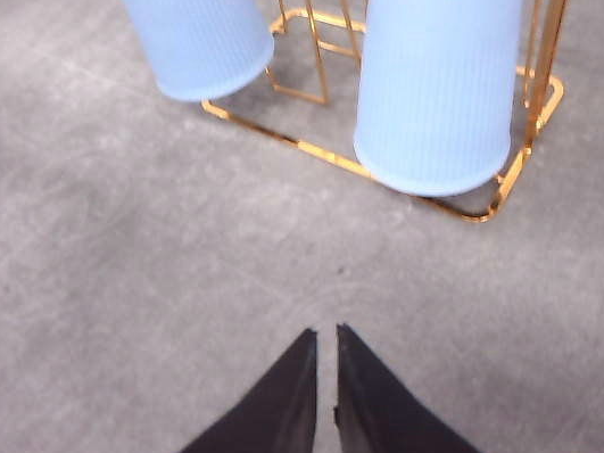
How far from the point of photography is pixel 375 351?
25.6 centimetres

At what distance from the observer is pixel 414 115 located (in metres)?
0.227

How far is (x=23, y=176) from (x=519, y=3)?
1.114 ft

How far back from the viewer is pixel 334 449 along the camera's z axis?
0.234 m

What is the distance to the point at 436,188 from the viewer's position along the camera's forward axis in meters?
0.250

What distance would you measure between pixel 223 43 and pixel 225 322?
16.1 cm

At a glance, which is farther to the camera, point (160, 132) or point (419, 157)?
point (160, 132)

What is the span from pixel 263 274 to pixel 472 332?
117 mm

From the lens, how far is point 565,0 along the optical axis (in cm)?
22.9

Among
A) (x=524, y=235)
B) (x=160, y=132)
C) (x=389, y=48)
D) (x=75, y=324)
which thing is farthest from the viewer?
(x=160, y=132)

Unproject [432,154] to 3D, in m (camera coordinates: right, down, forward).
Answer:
(0.061, -0.034, 0.238)

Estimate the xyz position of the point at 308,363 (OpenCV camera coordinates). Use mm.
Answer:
(1, 28, 105)

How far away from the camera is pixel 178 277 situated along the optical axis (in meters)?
0.304

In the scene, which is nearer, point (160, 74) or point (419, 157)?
point (419, 157)

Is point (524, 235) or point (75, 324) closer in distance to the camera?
point (524, 235)

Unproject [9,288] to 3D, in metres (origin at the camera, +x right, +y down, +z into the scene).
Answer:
(-0.177, 0.038, 0.323)

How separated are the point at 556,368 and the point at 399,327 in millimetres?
74

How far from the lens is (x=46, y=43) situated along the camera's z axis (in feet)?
1.563

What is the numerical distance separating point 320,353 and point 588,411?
0.124m

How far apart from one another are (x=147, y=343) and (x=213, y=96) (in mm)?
152

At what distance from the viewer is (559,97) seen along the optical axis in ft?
1.069

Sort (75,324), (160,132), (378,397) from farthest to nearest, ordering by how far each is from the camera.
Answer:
(160,132) > (75,324) > (378,397)

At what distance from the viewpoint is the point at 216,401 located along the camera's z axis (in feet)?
0.847
